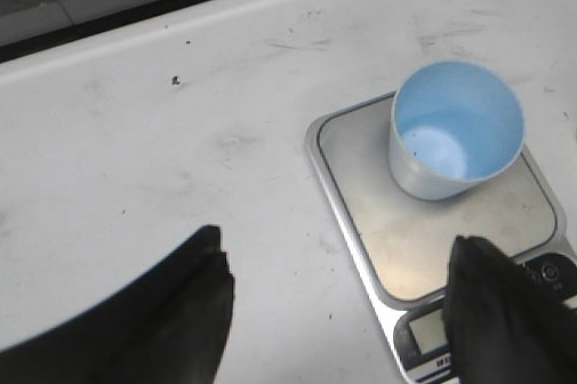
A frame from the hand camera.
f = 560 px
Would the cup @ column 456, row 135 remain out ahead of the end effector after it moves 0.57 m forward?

No

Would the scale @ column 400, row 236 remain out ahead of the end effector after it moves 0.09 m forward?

Yes

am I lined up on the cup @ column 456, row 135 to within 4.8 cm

No

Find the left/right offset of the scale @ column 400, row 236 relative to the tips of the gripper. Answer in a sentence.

The TCP must translate sideways to align with the scale @ column 400, row 236, by 0.036 m right.

